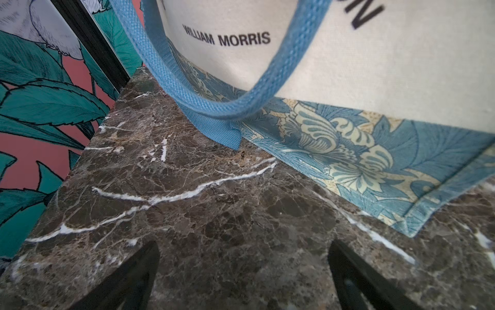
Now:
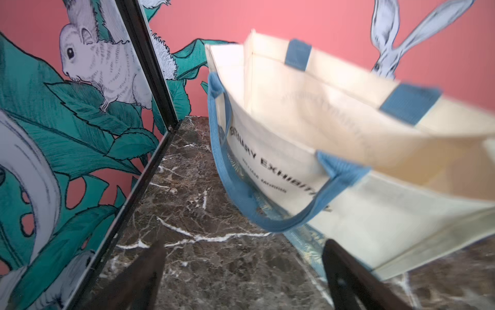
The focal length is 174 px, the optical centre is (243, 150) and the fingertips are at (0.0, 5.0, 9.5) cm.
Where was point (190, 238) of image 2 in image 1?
[142, 203]
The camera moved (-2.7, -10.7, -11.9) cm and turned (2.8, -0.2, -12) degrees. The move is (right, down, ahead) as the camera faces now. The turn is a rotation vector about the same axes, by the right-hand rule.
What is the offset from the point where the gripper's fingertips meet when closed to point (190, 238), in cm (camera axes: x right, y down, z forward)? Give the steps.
Match in image 1: (142, 203)
Lens distortion: small
Without the rotation = (142, 203) rotated by (-2.8, 0.2, 12) degrees = (132, 190)
Shift in x = 132 − 190 = -58 px
Pixels from centre = 132 − 243 = -111 px
Depth = (focal length × move right − pixels from centre × move ahead) / shift = (174 × (-2.7) − (-111) × (-11.9)) / (-58) = (-469.8 − 1320.9) / (-58) = -1790.7 / (-58) = 30.9 cm
Right of the camera ≈ -9.4 cm
Down from the camera ≈ 14.7 cm
Offset = (right, down, depth) − fingertips = (-9.4, 14.7, 30.9) − (0.0, 5.0, 9.5) = (-9.4, 9.7, 21.4) cm
Would closing now pinch that exact spot? no
